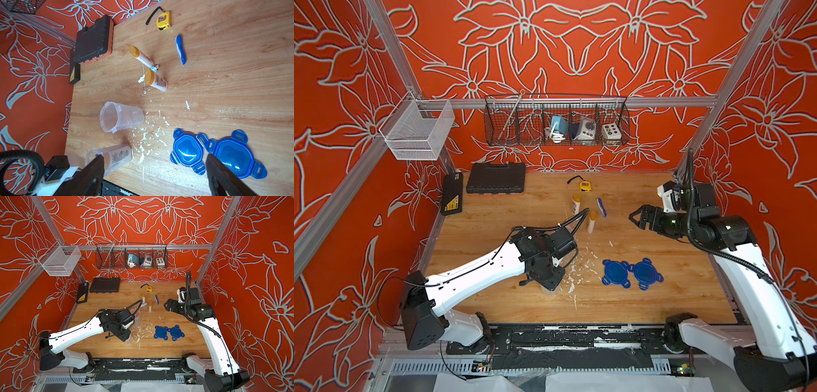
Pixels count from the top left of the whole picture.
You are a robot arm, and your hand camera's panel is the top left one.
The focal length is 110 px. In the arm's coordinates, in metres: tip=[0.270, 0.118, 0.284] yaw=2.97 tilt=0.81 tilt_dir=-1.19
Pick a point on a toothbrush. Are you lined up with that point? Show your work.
Toothbrush: at (180, 49)
Going straight down, the gripper lands at: (200, 133)
Gap right in the picture ≈ -0.045 m
Gap up in the picture ≈ 0.259 m
Picture right, in the arm's axes = (cos(yaw), sin(yaw)) = (cos(2.97), sin(2.97)) = (-0.985, 0.171)
Picture up, in the arm's axes = (-sin(yaw), cos(yaw)) = (-0.171, -0.985)
Move = gap right · picture right + gap up · picture up = -0.045 · (-0.985, 0.171) + 0.259 · (-0.171, -0.985) = (0.000, -0.263) m
Target = tip + move = (0.270, 0.118) + (0.000, -0.263) = (0.270, -0.145) m
Distance to move = √(0.000² + (-0.263)²) = 0.263 m
Lined up (within 0.02 m)? 0.263 ≥ 0.02, so no
